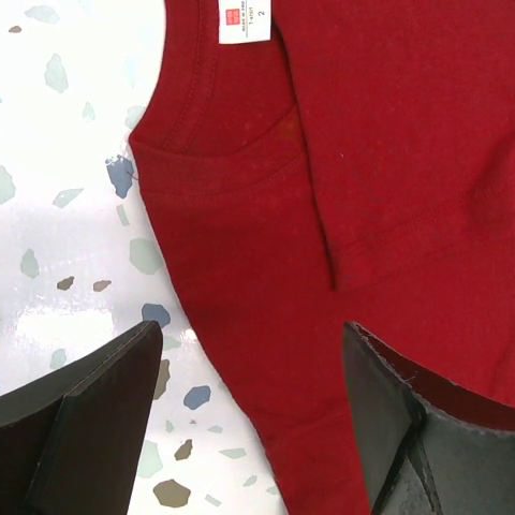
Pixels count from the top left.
[request] How far forward until the jaws are level with the white label?
[reply] 14.5cm
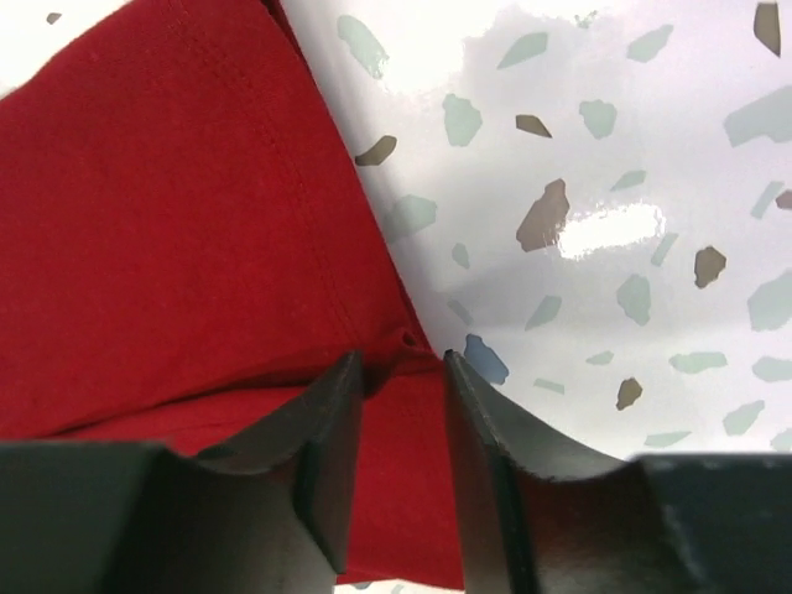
[request] How far forward until the jaws are level with the red cloth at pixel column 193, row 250?
[reply] 4.0cm
